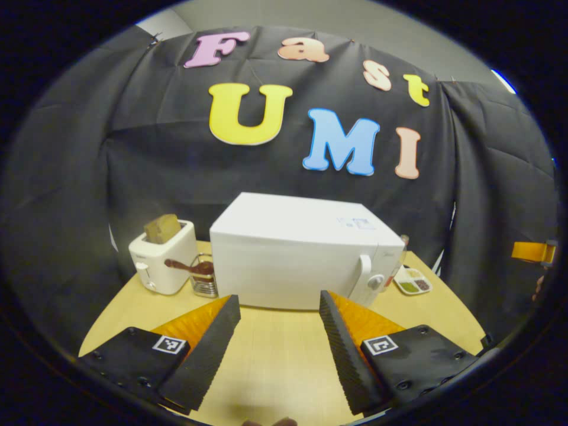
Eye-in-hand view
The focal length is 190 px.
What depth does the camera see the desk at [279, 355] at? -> 12.4 inches
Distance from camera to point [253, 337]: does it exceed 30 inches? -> No
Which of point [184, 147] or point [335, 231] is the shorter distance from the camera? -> Point [335, 231]
